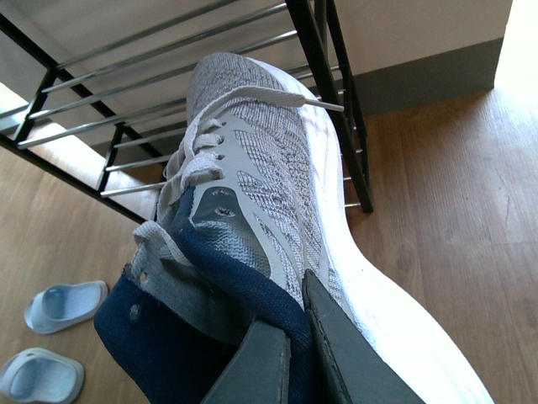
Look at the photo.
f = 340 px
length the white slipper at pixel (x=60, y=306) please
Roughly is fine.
About 216 mm
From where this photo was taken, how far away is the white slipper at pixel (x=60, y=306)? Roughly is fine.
About 803 mm
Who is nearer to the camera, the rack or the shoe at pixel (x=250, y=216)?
The shoe
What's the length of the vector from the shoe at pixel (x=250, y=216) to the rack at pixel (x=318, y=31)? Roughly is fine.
About 283 mm
